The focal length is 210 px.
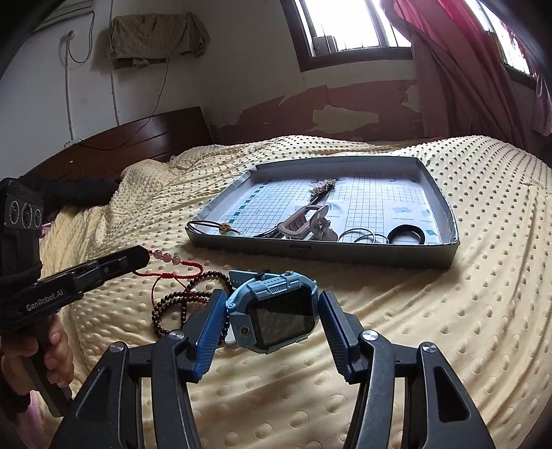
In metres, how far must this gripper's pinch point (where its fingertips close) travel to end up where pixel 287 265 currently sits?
0.095

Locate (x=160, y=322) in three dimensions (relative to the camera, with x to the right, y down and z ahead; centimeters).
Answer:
(-11.8, 8.5, 19.0)

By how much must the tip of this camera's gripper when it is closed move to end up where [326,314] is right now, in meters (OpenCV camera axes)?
(0.025, -0.001, -0.032)

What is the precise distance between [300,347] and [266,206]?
0.243 m

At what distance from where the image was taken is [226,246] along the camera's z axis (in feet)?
0.852

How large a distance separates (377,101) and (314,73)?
1.244ft

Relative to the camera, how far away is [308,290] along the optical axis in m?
0.107

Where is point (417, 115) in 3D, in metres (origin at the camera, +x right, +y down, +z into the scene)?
(0.702, -0.604, 0.711)

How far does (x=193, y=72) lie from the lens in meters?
1.197

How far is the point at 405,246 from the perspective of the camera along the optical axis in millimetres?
162

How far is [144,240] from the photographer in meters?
0.330

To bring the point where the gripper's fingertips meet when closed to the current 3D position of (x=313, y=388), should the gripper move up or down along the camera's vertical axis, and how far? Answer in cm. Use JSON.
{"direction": "down", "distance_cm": 5.4}

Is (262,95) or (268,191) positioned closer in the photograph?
(268,191)

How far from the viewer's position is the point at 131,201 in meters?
0.604

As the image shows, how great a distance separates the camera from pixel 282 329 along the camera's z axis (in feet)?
0.351

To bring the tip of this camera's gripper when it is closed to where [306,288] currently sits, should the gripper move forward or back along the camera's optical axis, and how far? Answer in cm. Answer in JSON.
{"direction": "back", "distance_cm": 2.3}

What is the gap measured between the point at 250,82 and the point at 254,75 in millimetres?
52

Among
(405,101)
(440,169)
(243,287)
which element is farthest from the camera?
(405,101)

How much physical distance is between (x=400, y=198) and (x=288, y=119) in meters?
1.093

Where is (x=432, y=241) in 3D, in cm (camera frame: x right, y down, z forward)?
(18.2, 0.0, 19.1)

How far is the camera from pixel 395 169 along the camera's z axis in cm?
32.4

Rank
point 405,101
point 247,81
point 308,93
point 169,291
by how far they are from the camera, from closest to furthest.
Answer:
1. point 169,291
2. point 405,101
3. point 308,93
4. point 247,81

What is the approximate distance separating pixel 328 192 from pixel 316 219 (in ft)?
0.426

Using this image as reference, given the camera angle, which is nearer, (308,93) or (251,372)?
(251,372)

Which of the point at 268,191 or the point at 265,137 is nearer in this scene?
the point at 268,191

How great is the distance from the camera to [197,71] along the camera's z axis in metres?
1.209

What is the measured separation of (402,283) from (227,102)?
1569mm
